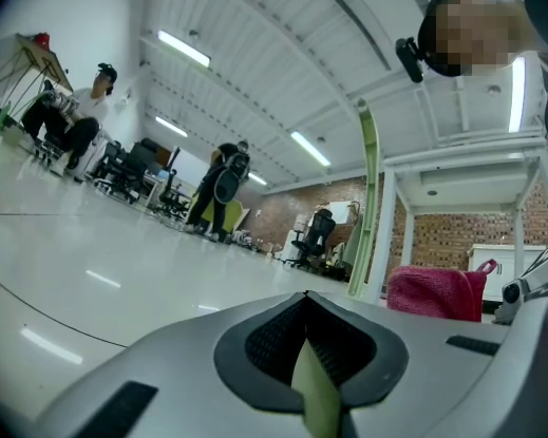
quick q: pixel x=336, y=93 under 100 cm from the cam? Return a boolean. False
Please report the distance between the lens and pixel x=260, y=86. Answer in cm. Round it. 262 cm from the camera.
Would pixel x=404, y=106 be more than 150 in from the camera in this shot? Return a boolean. False
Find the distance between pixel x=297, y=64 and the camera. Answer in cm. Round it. It's about 195 cm away.
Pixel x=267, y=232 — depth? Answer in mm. Its depth is about 5730 mm.
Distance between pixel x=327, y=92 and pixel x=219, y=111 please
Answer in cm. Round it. roughly 293 cm
